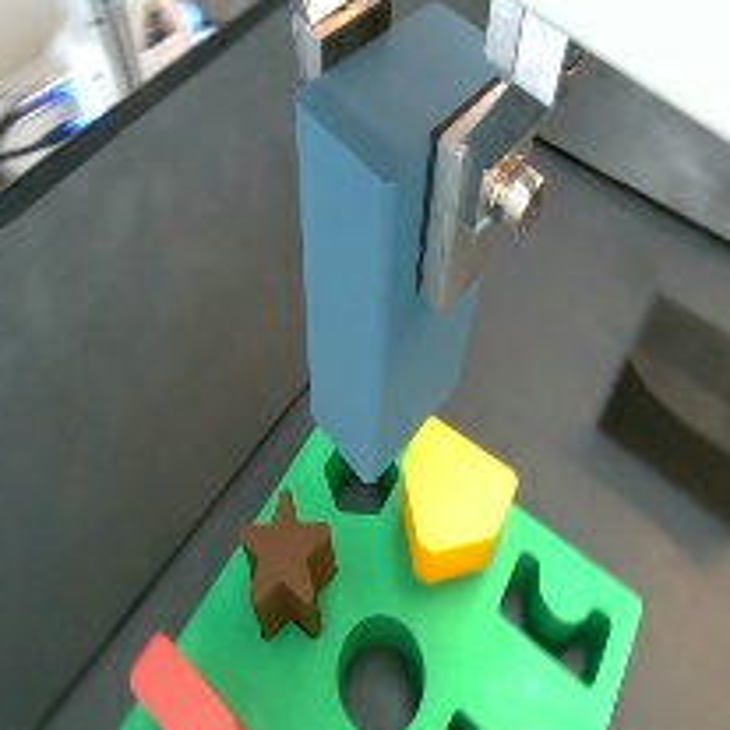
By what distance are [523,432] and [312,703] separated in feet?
0.780

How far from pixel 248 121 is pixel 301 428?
197 mm

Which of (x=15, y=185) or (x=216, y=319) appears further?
(x=216, y=319)

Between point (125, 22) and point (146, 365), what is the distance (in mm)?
268

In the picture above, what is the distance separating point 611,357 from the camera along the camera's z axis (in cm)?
49.4

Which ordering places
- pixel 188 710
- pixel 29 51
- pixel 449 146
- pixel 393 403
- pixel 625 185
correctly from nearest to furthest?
pixel 449 146 → pixel 393 403 → pixel 188 710 → pixel 625 185 → pixel 29 51

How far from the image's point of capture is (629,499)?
1.425 ft

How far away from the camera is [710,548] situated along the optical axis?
415 millimetres

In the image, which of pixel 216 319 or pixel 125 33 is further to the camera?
pixel 125 33

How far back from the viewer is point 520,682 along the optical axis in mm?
331

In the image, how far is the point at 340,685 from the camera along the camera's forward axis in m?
0.356

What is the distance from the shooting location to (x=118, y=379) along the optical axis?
392 mm

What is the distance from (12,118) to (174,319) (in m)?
0.363

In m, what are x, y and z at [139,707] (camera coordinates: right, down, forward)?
(-0.127, 0.144, 0.313)

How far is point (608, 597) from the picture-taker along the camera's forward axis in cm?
35.1

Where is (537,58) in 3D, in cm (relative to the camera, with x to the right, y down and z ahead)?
(3.2, -4.2, 10.0)

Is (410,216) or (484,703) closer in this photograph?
(410,216)

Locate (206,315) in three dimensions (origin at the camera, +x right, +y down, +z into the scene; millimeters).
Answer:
(-124, -29, 429)

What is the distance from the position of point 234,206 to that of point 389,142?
0.345m

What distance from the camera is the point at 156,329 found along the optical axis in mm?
407

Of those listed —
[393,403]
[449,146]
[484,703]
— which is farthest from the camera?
[484,703]

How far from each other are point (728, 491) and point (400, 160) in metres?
0.399

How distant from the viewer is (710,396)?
466 mm
